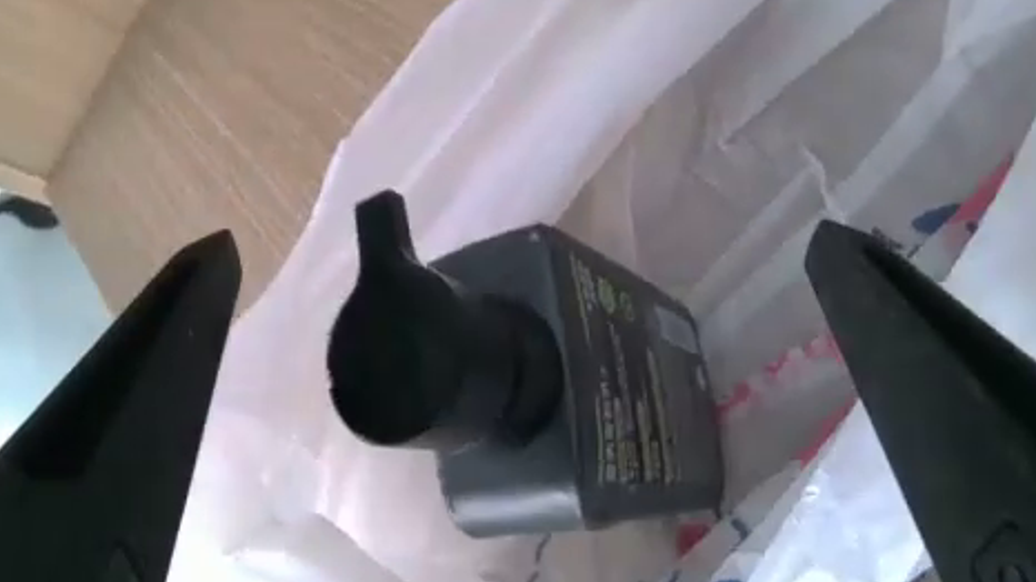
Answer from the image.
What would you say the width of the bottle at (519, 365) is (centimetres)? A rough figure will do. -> 6 centimetres
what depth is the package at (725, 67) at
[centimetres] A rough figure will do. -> 23 centimetres
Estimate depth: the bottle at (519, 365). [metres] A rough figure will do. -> 0.14 metres
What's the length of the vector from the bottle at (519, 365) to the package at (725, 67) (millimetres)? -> 151 millimetres
